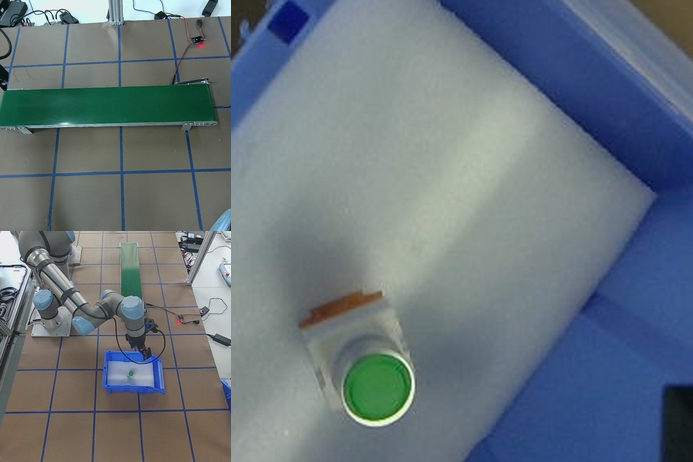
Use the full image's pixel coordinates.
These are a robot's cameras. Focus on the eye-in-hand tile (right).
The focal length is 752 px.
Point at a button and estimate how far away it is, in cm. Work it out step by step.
Location: (376, 381)
Edges: (342, 388), (412, 388)
Span in the image = 412 - 342 = 70 px
Real span ≈ 2.8 cm
Depth = focal length * real span / span in the image = 752 * 2.8 / 70 = 30.1 cm
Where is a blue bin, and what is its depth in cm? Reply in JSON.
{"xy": [562, 60], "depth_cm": 32.6}
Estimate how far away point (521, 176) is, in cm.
35.7
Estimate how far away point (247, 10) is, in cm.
34.1
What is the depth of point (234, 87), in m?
0.234
